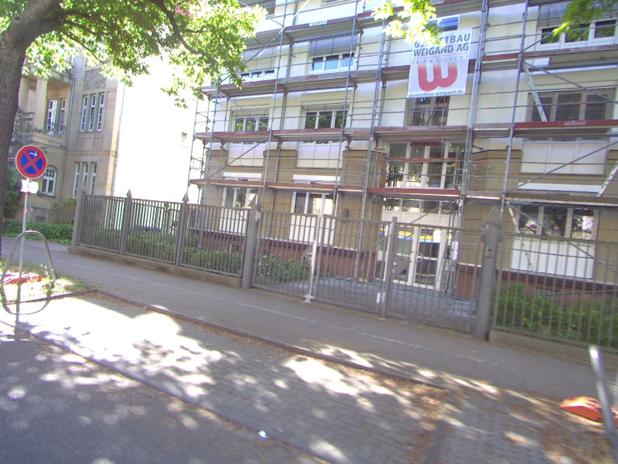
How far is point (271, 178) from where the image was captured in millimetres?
16470

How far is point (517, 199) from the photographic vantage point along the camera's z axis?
37.1ft

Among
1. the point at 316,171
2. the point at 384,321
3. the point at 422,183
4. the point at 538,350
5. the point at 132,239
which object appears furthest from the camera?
the point at 316,171

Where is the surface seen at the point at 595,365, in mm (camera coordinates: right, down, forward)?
(4581, 2062, 6160)

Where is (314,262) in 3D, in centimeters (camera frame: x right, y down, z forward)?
(13, 67, 875)

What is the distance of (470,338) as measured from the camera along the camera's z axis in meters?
7.03

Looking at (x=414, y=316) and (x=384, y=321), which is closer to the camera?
(x=384, y=321)

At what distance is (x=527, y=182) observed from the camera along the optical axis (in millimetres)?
12124

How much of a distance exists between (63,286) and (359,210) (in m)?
10.1

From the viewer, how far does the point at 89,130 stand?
23078mm

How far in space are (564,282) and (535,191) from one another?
278 centimetres

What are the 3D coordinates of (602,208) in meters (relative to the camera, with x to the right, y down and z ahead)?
(8.15, -0.62, 10.81)

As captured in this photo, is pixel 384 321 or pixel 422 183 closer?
pixel 384 321

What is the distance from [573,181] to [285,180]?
9.99 metres

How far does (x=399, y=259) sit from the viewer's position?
7880mm

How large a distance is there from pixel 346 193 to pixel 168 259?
265 inches

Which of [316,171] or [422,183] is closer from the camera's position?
[422,183]

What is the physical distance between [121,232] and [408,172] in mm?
11168

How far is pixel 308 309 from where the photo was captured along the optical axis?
8076 mm

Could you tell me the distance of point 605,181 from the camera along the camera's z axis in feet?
33.9

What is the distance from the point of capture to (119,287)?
313 inches

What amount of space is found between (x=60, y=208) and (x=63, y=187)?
129 centimetres

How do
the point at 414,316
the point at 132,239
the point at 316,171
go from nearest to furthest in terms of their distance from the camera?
the point at 414,316
the point at 132,239
the point at 316,171
